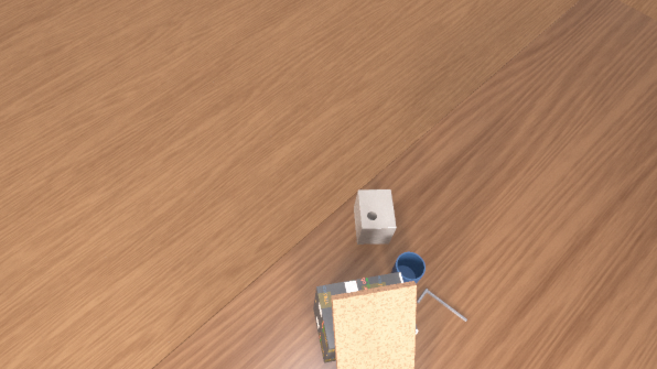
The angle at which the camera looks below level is 61°.
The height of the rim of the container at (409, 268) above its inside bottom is 2 in.
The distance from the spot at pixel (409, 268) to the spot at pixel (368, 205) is 5 in.
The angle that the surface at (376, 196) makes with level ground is 0°.
